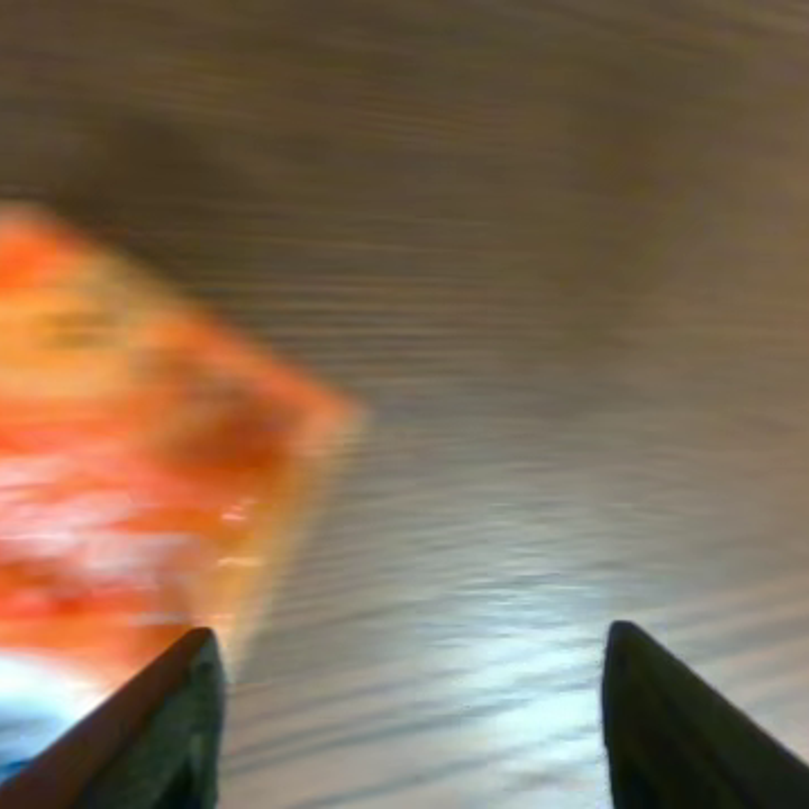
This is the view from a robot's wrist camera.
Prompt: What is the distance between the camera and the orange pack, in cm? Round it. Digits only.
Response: 11

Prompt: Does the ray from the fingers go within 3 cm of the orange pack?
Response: No.

